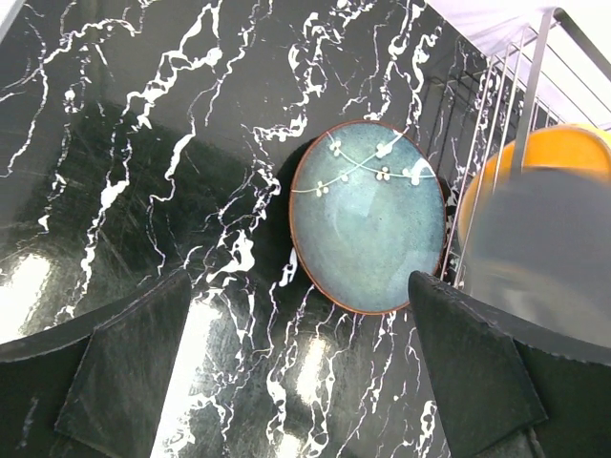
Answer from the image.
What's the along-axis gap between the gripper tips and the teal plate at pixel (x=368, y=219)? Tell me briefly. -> Close to 20.4 centimeters.
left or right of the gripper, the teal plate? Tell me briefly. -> Hmm, right.
